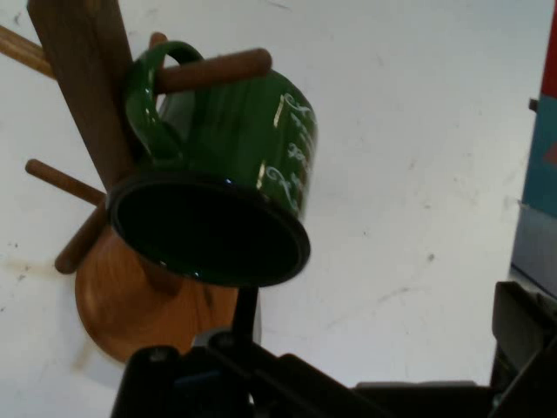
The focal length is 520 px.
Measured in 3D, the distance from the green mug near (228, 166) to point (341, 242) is 11.5 inches.
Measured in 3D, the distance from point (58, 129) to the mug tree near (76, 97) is 13.5 inches.
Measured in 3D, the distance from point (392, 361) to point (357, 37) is 14.0 inches.
